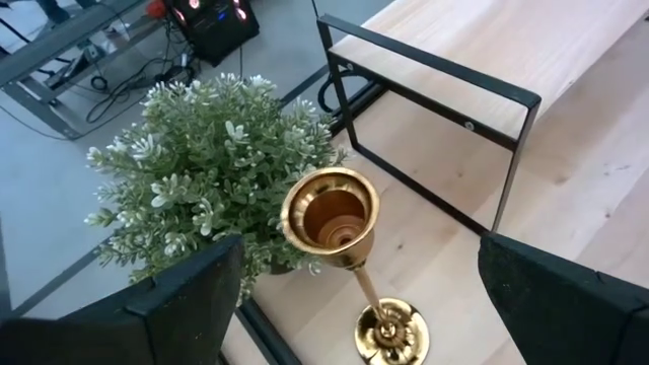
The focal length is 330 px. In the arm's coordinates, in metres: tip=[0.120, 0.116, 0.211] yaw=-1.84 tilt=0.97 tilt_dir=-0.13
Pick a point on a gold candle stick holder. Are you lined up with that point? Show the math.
Gold candle stick holder: at (330, 208)
Where the gripper would land if lowered vertically: (357, 242)
Offset right in the picture: about -0.010 m
Offset up in the picture: about 0.017 m
Picture right, in the arm's axes = (cos(yaw), sin(yaw)) = (cos(-1.84), sin(-1.84)) = (-0.266, -0.964)
Picture up, in the arm's axes = (-sin(yaw), cos(yaw)) = (0.964, -0.266)
Move = offset right * picture right + offset up * picture up = -0.010 * (-0.266, -0.964) + 0.017 * (0.964, -0.266) = (0.019, 0.005) m
Target = tip + move = (0.120, 0.116) + (0.019, 0.005) = (0.139, 0.121) m
Length of the move = sqrt(0.019^2 + 0.005^2) = 0.01965 m
Lined up (within 0.02 m)? 0.01965 < 0.02, so yes
